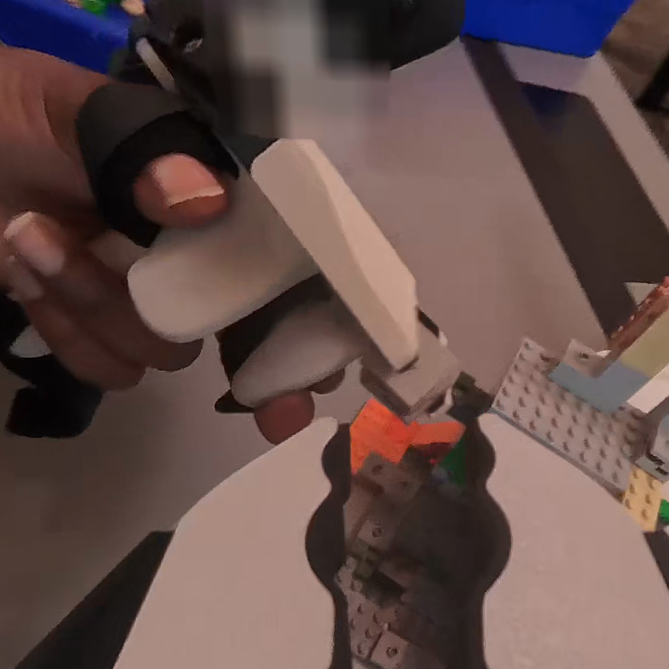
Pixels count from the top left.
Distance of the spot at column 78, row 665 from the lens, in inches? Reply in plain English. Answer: The spot at column 78, row 665 is at a depth of 2.8 in.
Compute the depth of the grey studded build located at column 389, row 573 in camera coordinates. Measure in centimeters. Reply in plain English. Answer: Measured from the camera, the grey studded build located at column 389, row 573 is 27.2 cm away.
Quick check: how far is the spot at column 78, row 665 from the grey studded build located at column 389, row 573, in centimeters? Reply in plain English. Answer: Between the spot at column 78, row 665 and the grey studded build located at column 389, row 573, the distance is 22.2 cm.
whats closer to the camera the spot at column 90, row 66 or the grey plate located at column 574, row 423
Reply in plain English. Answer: Out of the spot at column 90, row 66 and the grey plate located at column 574, row 423, closest to the camera is the grey plate located at column 574, row 423.
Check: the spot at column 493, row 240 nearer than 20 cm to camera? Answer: no
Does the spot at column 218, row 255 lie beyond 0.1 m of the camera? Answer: yes
